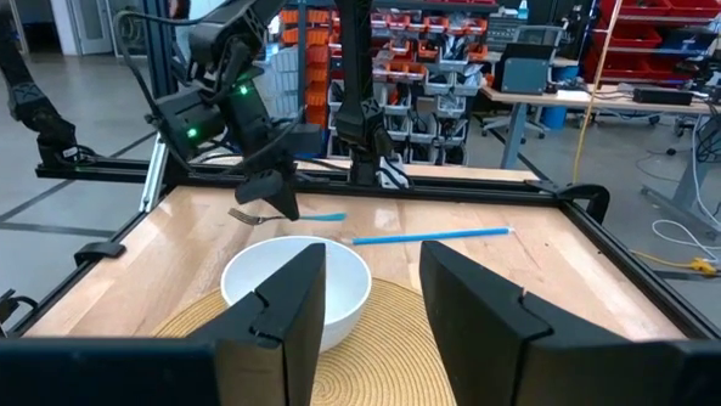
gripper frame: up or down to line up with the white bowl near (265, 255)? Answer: Down.
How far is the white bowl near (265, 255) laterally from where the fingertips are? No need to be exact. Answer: Left 9 cm.
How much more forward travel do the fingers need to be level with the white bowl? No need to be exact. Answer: 30 cm.
